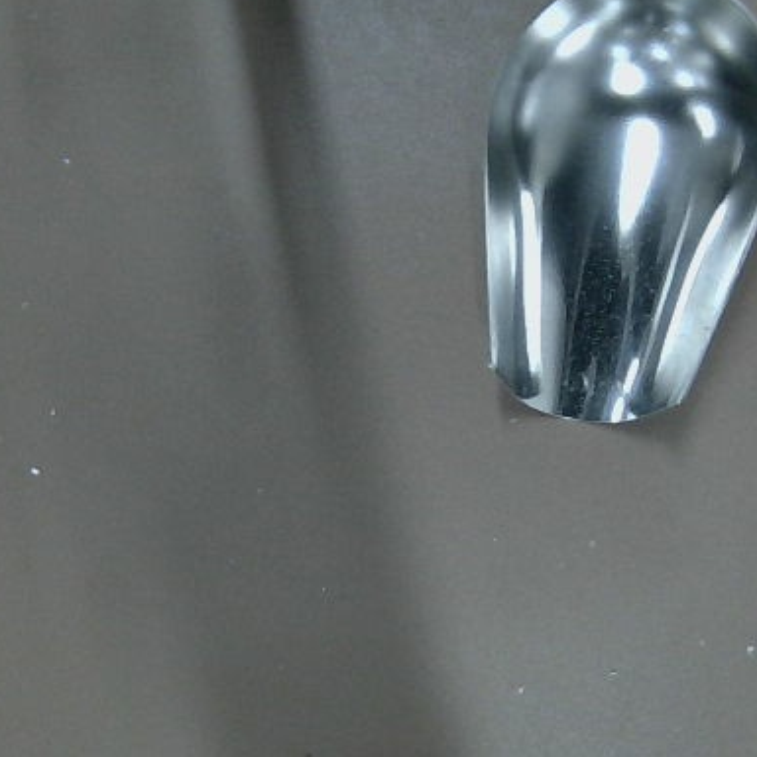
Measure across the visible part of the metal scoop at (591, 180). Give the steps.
True span ≈ 9.4 cm
Endpoints: (487, 143), (752, 239)
Span in the image = √((752 - 487)² + (239 - 143)²) = 282 px
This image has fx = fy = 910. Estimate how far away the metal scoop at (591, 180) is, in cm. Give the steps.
Depth = focal length × true span / span in the image = 910 × 9.4 / 282 = 30.3 cm
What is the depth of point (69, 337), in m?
0.35
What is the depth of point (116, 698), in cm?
34.5
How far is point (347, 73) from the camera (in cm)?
33.9
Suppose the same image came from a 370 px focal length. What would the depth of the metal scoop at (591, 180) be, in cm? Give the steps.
Depth = focal length × true span / span in the image = 370 × 9.4 / 282 = 12.3 cm
